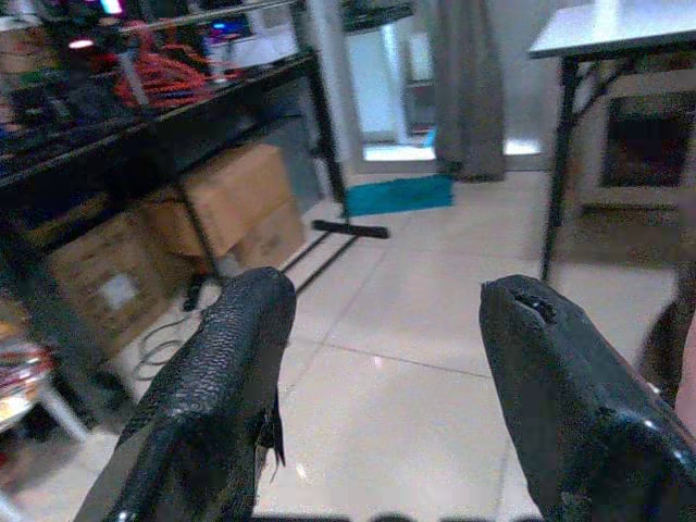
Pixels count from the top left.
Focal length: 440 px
**Question:** Depth check: which is nearer the camera, the spot at (x=97, y=387) or the spot at (x=566, y=482)? Reply in plain English.
**Answer:** Pretty sure it's the spot at (x=566, y=482).

**Question:** Find the distance between the spot at (x=24, y=355) and the spot at (x=63, y=176). Give it in cm. Reply in plain English.
**Answer:** I'd say 40.6 centimeters.

**Question:** distance camera the spot at (x=24, y=355)
Give it in cm. Reply in plain English.
**Answer:** Close to 98.5 centimeters.

**Question:** Depth reading at the spot at (x=536, y=335) in cm? Reply in plain English.
**Answer:** It's 7.5 centimeters away.

**Question:** What's the distance from my viewpoint to the spot at (x=46, y=91) in cm? Reply in plain English.
**Answer:** Somewhere near 116.7 centimeters.

**Question:** What's the depth to the spot at (x=63, y=176) in cm? Reply in plain English.
**Answer:** Looks like 97.4 centimeters.

**Question:** What is the distance between the spot at (x=97, y=387) and the spot at (x=566, y=482), measured point to point in cm? Reply in plain English.
**Answer:** approx 126.4 centimeters

